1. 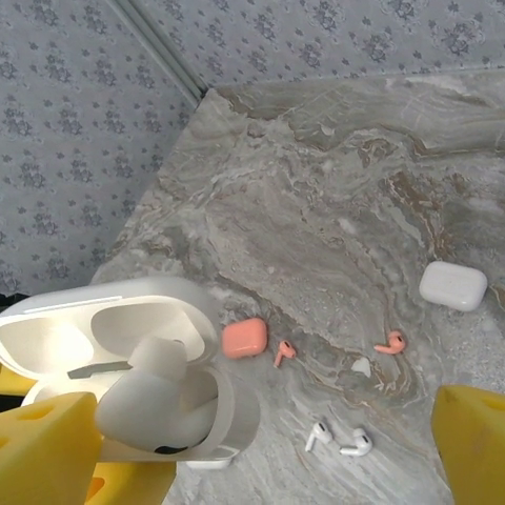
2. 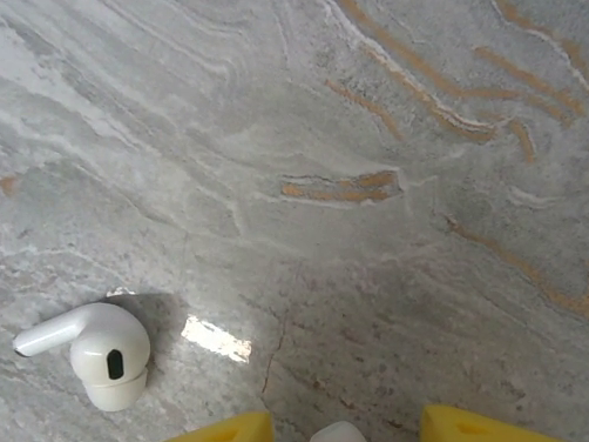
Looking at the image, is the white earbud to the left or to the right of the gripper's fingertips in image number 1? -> right
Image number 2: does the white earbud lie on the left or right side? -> left
